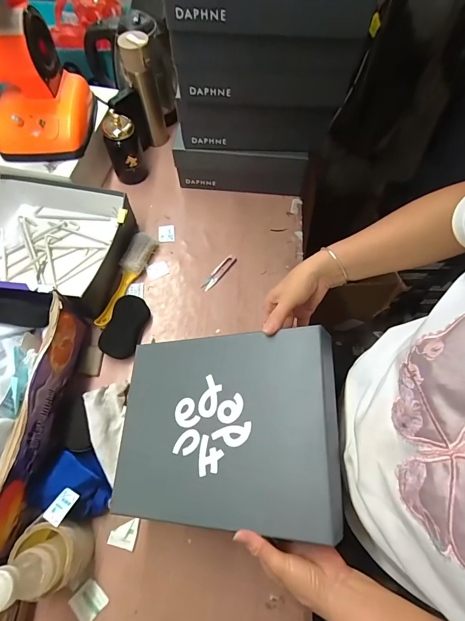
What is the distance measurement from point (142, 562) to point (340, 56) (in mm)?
845

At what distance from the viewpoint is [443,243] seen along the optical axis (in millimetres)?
423

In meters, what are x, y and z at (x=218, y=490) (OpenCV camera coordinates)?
(-0.017, 0.218, 0.413)

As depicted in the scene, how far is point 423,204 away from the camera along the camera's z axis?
42.3cm

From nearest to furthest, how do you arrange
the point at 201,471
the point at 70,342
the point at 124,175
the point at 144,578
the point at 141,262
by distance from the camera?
the point at 201,471 → the point at 144,578 → the point at 70,342 → the point at 141,262 → the point at 124,175

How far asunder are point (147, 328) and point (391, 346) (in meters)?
0.456

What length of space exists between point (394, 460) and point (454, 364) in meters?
0.138

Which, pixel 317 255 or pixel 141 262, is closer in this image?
pixel 317 255

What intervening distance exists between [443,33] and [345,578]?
108.2cm

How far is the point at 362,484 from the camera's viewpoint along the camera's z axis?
0.378 metres

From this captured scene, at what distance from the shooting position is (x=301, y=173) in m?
0.764

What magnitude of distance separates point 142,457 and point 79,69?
92.6cm

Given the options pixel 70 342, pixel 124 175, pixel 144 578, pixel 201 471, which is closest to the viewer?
pixel 201 471

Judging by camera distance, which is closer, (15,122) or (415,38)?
(15,122)

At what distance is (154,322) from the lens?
70.0 centimetres

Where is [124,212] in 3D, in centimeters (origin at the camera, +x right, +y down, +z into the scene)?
(-21.5, -19.5, 67.8)

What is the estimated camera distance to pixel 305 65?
0.555 metres

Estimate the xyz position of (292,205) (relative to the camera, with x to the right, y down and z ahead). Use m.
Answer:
(0.144, -0.251, 0.815)

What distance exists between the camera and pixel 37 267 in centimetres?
73.3

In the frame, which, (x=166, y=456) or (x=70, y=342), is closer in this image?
(x=166, y=456)

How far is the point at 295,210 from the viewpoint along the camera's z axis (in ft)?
2.651

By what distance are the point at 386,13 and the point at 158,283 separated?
747 mm

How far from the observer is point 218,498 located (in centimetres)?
41.0
